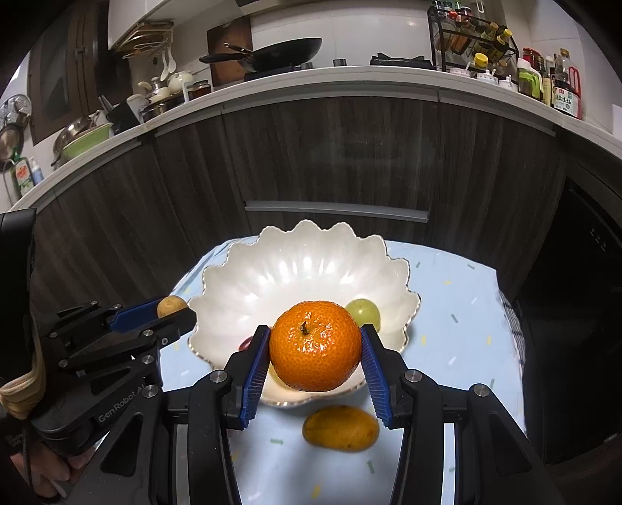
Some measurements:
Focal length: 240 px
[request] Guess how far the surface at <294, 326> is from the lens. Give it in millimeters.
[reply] 106mm
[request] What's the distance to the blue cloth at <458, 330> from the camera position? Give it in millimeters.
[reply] 277mm
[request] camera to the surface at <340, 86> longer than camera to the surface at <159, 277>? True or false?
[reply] False
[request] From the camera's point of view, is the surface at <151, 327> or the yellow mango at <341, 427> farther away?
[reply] The yellow mango at <341, 427>
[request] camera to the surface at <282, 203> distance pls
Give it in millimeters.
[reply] 730mm
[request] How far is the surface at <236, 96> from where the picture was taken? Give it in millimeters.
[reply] 497mm
